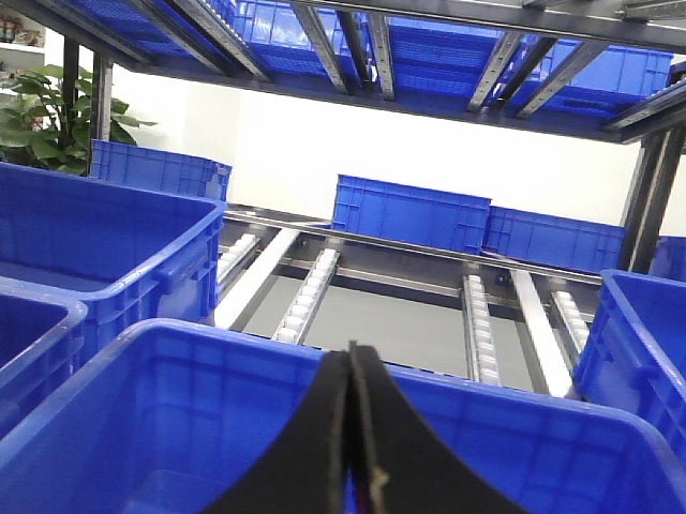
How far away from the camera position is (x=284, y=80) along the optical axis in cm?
204.9

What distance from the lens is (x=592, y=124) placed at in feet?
6.459

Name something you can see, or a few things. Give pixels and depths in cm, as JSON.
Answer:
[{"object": "blue crate", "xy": [162, 354], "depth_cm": 46.2}]

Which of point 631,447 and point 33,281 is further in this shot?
point 33,281

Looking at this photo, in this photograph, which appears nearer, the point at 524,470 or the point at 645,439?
the point at 645,439

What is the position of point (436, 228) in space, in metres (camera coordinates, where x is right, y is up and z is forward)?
(0.273, 0.046, 1.479)

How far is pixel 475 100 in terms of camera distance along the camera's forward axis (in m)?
1.815

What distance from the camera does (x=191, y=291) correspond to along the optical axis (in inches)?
27.40

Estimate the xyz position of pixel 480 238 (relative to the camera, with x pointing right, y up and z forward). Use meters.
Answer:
(0.393, 0.019, 1.471)

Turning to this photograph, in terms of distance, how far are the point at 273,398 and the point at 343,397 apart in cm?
38.6

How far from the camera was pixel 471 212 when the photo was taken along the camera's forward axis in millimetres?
1466

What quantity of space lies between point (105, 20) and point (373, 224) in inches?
42.52

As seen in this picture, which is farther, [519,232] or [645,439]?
[519,232]

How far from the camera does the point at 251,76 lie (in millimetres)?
2066

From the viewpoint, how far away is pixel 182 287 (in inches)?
25.84

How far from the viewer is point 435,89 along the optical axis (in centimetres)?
193.4

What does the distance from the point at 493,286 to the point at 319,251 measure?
0.371m

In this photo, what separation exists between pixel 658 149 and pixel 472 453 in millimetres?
1719
